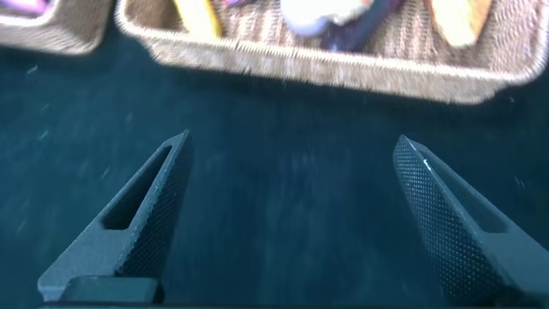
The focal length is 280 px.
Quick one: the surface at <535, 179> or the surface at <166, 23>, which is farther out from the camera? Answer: surface at <166, 23>
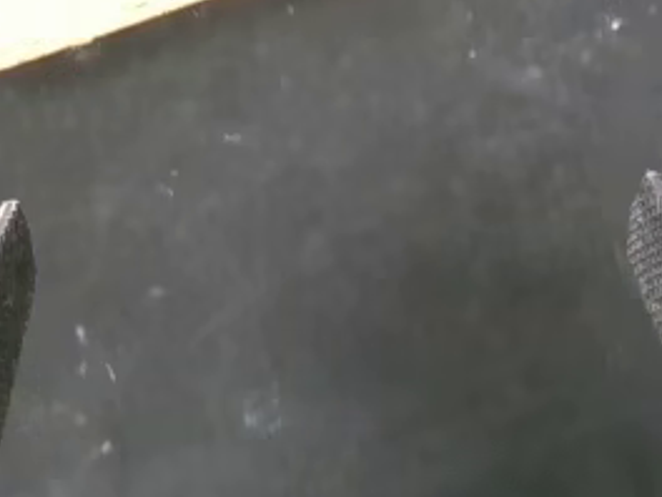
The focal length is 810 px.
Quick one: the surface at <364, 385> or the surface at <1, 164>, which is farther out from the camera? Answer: surface at <1, 164>
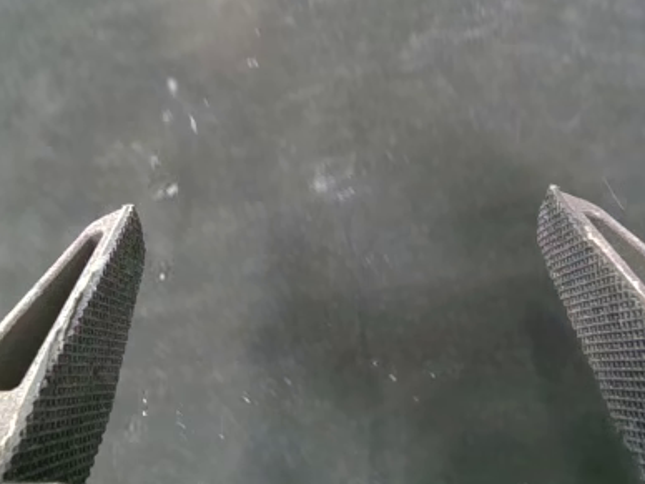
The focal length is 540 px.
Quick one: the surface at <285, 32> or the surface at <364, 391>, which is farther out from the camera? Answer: surface at <285, 32>
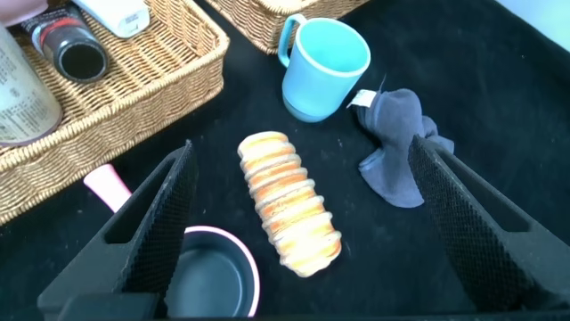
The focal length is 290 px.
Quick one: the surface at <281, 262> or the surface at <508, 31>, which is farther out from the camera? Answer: surface at <508, 31>
